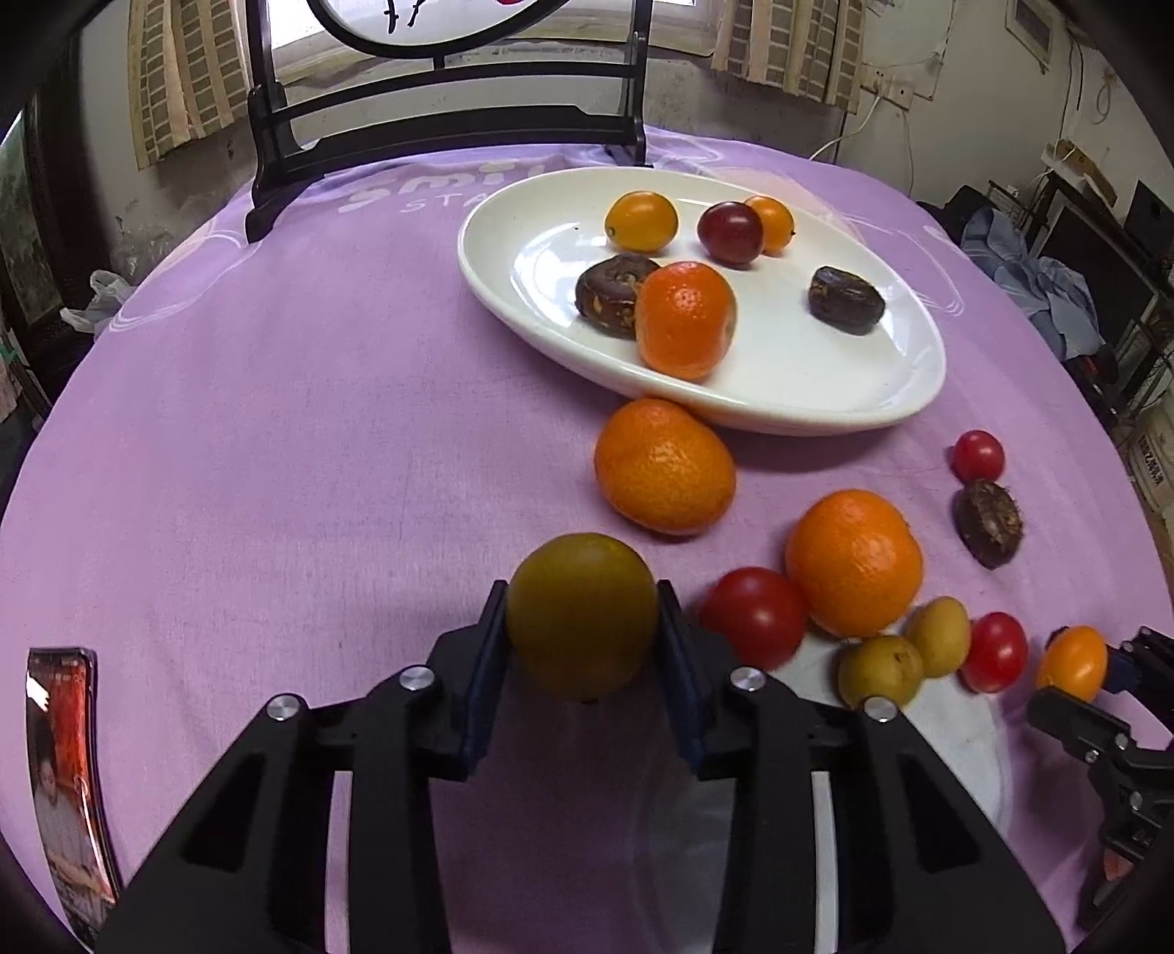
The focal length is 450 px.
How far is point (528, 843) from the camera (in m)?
0.088
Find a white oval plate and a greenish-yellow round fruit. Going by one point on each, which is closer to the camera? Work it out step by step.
White oval plate: at (793, 390), depth: about 17.4 cm
Greenish-yellow round fruit: at (582, 615), depth: about 9.5 cm
Comparison: 9.5 < 17.4
Closer to the camera: greenish-yellow round fruit
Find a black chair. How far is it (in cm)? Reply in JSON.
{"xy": [448, 133], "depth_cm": 30.1}
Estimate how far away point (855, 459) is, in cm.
16.4
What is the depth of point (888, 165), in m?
0.759
